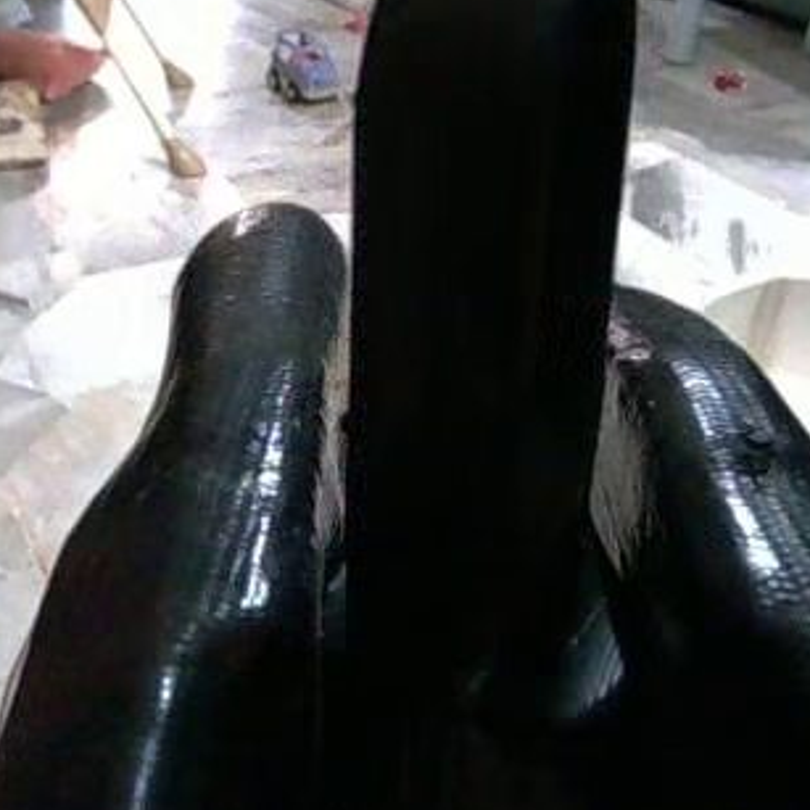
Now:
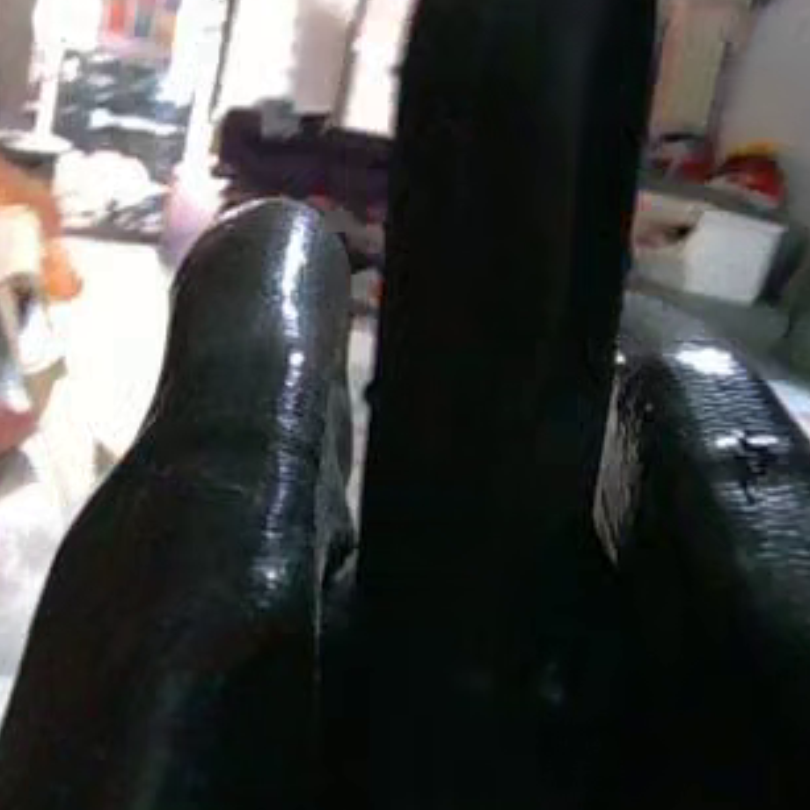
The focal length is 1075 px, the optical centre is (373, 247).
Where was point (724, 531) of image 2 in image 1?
on the gripper
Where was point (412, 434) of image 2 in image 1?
on the gripper
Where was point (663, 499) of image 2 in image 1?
on the gripper
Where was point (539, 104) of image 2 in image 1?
moved
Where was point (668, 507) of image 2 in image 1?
on the gripper
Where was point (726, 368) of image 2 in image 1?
on the gripper
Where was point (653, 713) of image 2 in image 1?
on the gripper
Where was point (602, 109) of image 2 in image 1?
on the gripper
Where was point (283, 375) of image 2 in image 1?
on the gripper
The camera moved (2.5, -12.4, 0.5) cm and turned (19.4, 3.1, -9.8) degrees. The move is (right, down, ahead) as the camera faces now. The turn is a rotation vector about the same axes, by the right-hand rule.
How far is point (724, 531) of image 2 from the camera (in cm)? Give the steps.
Match in image 1: it moves with the camera, so can't triangulate
Depth ≈ 6.2 cm
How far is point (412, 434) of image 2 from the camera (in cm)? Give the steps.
Match in image 1: it moves with the camera, so can't triangulate
Depth ≈ 6.6 cm
